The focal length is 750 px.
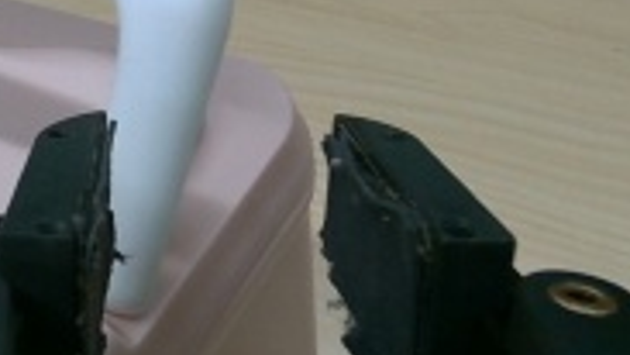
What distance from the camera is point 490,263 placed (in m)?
0.075

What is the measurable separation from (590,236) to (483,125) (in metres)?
0.074

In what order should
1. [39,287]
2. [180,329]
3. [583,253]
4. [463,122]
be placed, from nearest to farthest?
[39,287] → [180,329] → [583,253] → [463,122]

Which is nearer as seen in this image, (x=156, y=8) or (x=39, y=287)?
(x=39, y=287)

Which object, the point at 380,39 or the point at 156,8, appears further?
the point at 380,39

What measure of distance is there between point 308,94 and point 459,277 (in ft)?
1.095

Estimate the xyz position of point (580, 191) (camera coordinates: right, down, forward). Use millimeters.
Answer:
(110, 5, 353)

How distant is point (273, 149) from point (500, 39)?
0.286 metres

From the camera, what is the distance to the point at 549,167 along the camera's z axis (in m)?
0.363

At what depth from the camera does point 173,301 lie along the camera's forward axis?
0.147 metres

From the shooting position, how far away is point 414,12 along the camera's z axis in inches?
17.71

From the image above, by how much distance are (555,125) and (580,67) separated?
0.046 meters

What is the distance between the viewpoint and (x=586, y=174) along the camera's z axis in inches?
14.13

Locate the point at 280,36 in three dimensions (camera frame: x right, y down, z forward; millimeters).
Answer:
(-21, -83, 442)

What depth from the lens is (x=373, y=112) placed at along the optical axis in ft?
1.291

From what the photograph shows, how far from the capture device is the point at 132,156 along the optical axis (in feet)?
0.392

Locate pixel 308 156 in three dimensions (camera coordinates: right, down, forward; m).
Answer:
(-0.002, -0.005, 0.188)

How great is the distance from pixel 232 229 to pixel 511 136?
0.244 m

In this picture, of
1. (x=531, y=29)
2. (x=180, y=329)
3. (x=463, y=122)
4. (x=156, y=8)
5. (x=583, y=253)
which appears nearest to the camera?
(x=156, y=8)

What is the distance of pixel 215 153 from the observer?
6.72 inches

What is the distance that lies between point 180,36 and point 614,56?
13.38 inches

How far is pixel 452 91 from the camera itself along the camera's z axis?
15.79 inches

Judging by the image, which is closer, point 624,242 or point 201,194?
point 201,194
